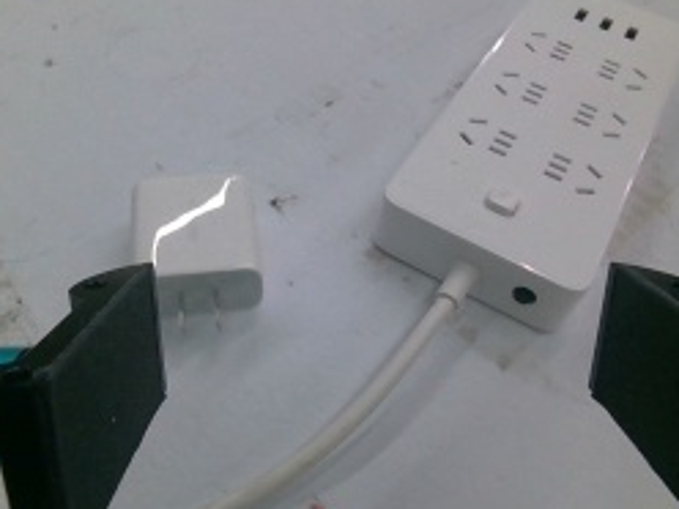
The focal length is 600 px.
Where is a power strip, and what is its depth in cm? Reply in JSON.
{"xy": [507, 187], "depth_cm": 24.1}
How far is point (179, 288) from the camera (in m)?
0.214
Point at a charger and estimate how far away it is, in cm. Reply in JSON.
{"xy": [195, 231], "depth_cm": 22.0}
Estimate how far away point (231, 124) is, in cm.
29.5
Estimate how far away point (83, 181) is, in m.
0.266
